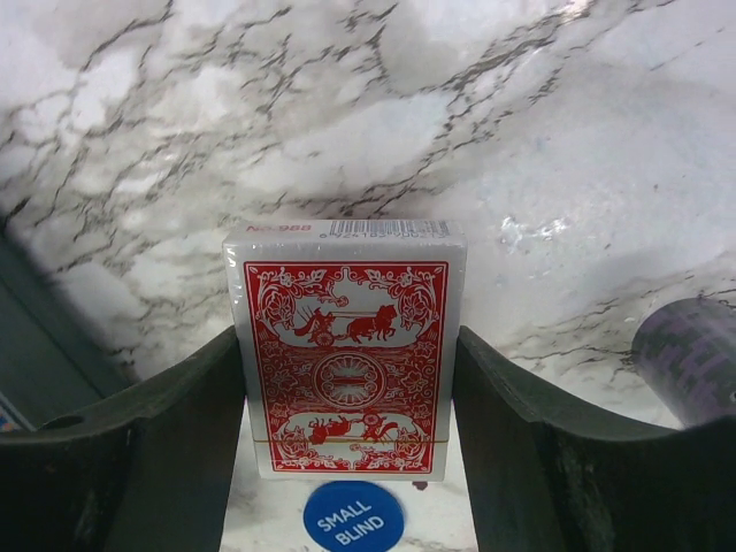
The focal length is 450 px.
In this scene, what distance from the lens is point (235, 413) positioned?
0.397ft

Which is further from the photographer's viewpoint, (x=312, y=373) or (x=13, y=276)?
(x=13, y=276)

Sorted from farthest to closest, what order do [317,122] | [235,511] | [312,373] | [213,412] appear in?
[235,511], [317,122], [312,373], [213,412]

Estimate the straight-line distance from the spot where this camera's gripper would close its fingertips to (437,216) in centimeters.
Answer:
5.2

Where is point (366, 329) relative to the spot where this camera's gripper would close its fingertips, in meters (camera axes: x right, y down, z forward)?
(0.004, -0.006, -0.025)

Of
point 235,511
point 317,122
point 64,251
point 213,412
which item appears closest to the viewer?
point 213,412

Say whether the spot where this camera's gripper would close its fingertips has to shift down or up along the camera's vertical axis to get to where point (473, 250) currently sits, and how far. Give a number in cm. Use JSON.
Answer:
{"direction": "up", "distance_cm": 3.0}

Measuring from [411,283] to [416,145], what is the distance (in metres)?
0.057

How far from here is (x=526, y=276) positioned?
166 millimetres

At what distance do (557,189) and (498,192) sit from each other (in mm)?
20

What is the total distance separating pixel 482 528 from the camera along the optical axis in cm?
10.8

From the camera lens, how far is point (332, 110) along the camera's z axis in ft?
0.490

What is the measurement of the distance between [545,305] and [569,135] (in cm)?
6.2

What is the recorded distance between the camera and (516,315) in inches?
6.79

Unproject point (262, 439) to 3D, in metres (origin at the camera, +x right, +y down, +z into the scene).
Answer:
(-0.035, 0.051, 0.143)

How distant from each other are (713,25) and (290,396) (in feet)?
0.548

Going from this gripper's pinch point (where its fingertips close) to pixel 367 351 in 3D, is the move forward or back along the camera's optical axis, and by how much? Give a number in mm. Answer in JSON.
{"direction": "back", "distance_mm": 22}

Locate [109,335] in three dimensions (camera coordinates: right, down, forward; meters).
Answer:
(-0.111, 0.024, 0.190)

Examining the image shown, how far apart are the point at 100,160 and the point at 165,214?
0.029 m

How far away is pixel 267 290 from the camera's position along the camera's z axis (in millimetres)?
120

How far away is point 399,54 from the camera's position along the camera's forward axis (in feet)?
0.464

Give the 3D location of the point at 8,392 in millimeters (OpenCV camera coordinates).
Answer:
(-118, 37, 144)

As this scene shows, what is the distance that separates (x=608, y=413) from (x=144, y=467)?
0.262 feet

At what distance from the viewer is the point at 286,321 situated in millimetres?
124

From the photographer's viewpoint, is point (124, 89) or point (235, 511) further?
point (235, 511)

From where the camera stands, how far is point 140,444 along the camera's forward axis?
73 mm

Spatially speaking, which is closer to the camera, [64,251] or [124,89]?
[124,89]
